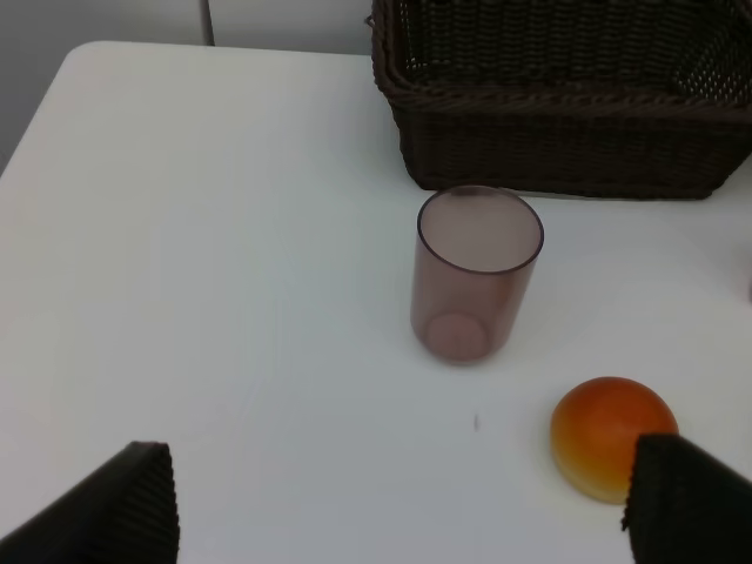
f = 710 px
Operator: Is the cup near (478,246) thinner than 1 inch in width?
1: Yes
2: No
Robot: 2
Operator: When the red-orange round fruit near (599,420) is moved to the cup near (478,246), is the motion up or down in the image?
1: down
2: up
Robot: 2
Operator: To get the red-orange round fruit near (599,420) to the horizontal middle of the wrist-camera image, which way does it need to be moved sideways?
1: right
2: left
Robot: 2
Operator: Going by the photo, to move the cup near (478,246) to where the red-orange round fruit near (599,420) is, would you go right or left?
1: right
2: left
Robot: 1
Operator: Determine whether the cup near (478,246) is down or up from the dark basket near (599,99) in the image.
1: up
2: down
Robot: 2
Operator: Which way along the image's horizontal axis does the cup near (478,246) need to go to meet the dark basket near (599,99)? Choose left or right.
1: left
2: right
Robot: 2
